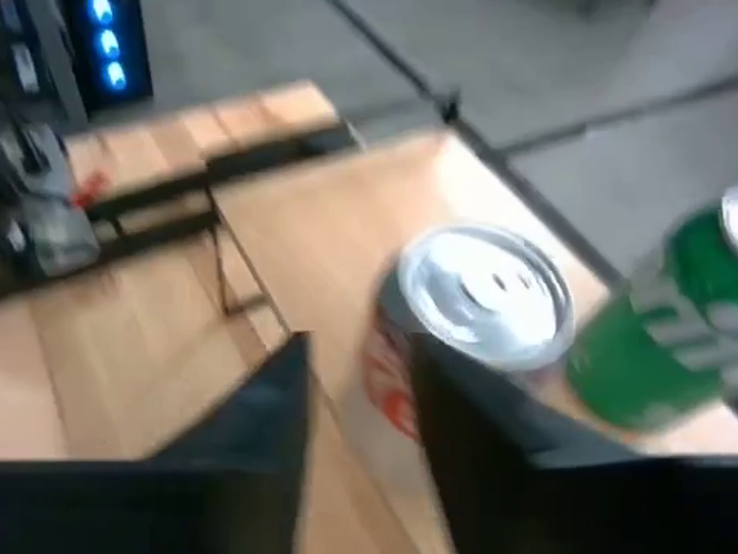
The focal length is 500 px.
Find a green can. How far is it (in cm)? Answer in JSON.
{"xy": [708, 325], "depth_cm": 18.5}
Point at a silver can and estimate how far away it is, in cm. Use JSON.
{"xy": [472, 287], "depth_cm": 17.6}
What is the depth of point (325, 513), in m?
0.357
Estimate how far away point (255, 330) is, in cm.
44.0
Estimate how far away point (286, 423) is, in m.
0.066
